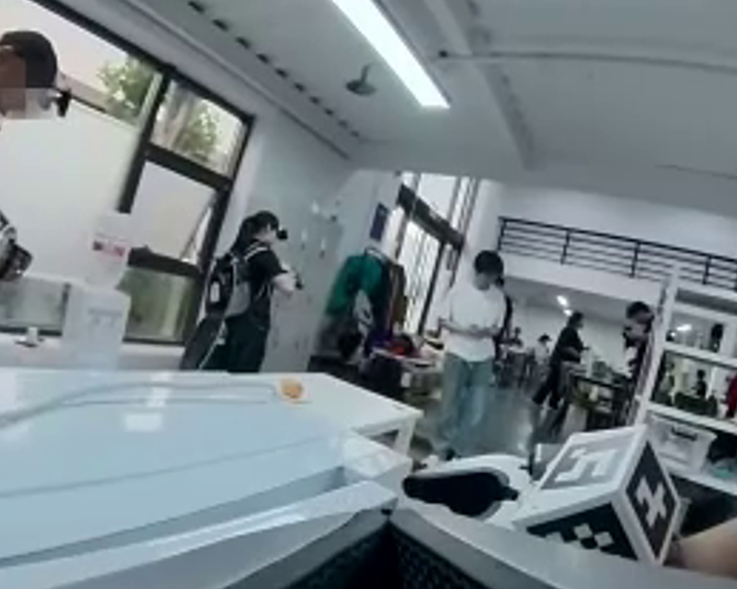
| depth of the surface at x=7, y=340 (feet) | 7.6 |
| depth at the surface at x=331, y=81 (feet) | 11.3 |
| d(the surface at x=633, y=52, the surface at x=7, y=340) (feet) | 13.7 |
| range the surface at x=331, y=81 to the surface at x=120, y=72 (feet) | 5.5 |
